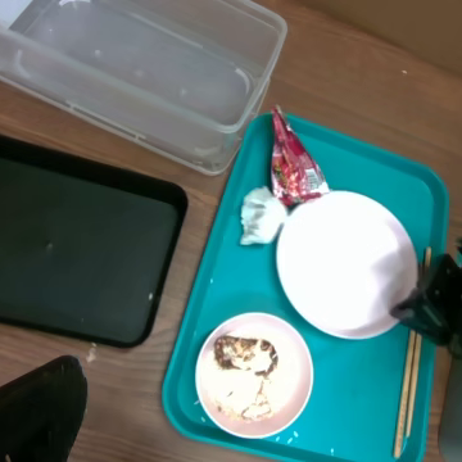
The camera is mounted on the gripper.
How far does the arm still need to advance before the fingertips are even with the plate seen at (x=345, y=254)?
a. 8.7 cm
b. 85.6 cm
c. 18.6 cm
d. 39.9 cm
d.
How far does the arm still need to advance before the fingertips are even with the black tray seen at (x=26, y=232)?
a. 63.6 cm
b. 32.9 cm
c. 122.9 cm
b.
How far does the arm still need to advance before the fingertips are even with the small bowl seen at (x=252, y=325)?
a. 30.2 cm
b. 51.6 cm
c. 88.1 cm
a.
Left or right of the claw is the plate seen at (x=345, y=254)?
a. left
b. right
b.
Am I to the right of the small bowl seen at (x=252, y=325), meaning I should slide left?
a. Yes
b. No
a.
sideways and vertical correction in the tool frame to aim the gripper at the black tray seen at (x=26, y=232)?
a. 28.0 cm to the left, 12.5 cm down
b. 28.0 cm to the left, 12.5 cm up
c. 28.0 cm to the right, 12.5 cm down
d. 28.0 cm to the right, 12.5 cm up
a.
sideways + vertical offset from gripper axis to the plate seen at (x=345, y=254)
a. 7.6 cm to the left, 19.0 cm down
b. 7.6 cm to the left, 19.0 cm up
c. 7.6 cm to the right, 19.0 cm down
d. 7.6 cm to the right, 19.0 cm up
c.
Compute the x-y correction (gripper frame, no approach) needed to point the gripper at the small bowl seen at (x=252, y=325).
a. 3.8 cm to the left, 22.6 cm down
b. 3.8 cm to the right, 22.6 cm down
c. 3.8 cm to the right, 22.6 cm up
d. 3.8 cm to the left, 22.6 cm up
a.
